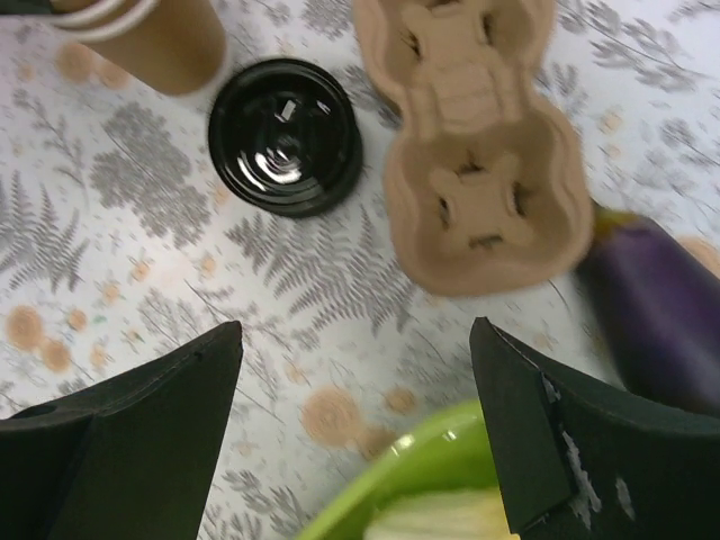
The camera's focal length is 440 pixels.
Report the depth value at the spot at (519, 213). Use a full sentence.
=> The distance from the camera to the spot at (519, 213) is 27.2 centimetres.
What's the depth to the eggplant @ (658, 326)? Use a full sentence.
=> In this image, the depth of the eggplant @ (658, 326) is roughly 22.9 centimetres.
I'd like the distance from the camera to the spot at (584, 78). Use a full sentence.
=> In camera coordinates, the spot at (584, 78) has a depth of 29.0 centimetres.
Where along the depth axis is the spot at (351, 389), counting from the camera? Use a full sentence.
=> Looking through the camera, the spot at (351, 389) is about 33.0 centimetres away.
Let me check the distance from the eggplant @ (658, 326) to the spot at (487, 117). Use a full sentence.
=> The eggplant @ (658, 326) and the spot at (487, 117) sit about 14.3 centimetres from each other.
